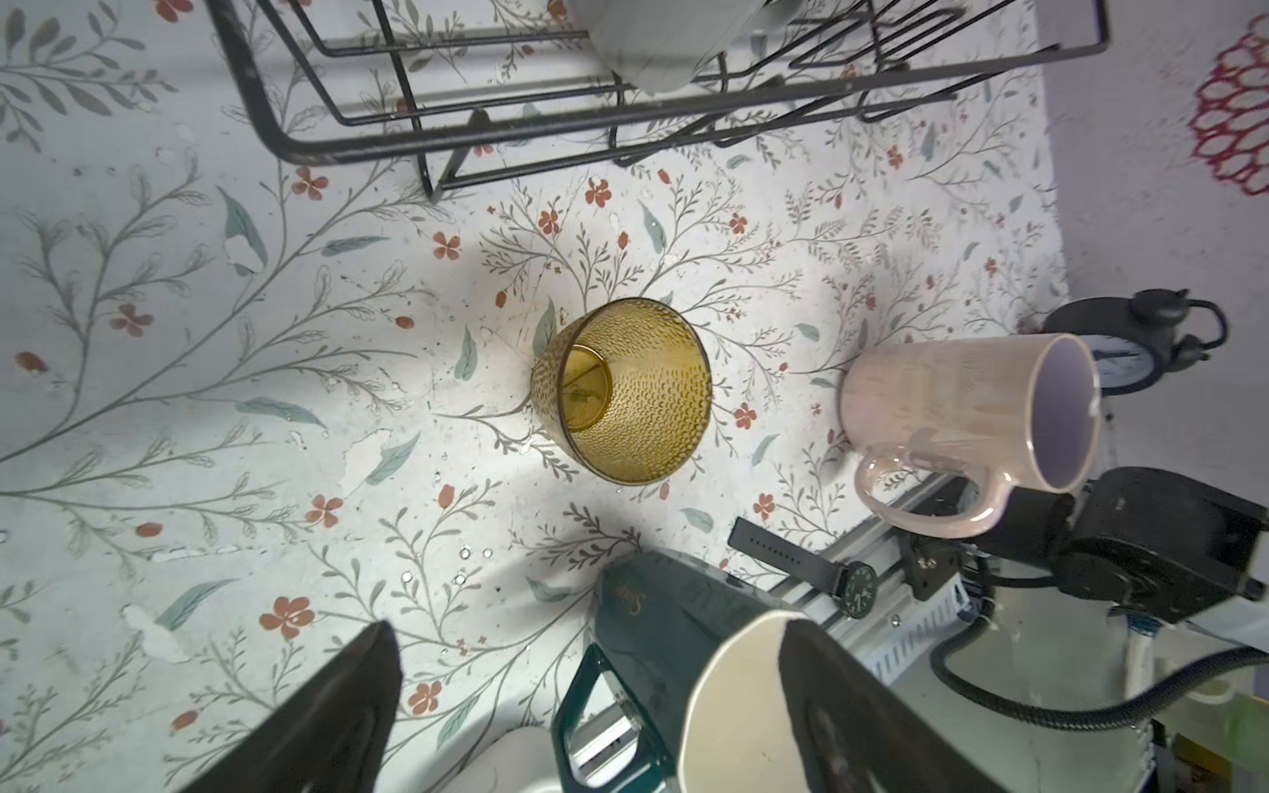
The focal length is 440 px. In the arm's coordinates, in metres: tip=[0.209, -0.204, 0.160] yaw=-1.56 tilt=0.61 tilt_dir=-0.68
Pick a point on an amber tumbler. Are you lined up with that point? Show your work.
Amber tumbler: at (622, 391)
Where the gripper would land if lowered vertically: (487, 493)
Error right in the image ≈ 0.071 m
Error up in the image ≈ 0.049 m
Image right, in the arm's axes = (cos(yaw), sin(yaw)) = (cos(-1.56), sin(-1.56)) = (0.011, -1.000)
Image up, in the arm's axes = (-sin(yaw), cos(yaw)) = (1.000, 0.011)
Move = error right * image right + error up * image up = 0.071 * (0.011, -1.000) + 0.049 * (1.000, 0.011) = (0.050, -0.070) m
Goal = tip + move = (0.209, -0.204) + (0.050, -0.070) = (0.259, -0.274) m
Length of the move = sqrt(0.050^2 + (-0.070)^2) = 0.086 m
Lined up (within 0.02 m)? 0.086 >= 0.02, so no
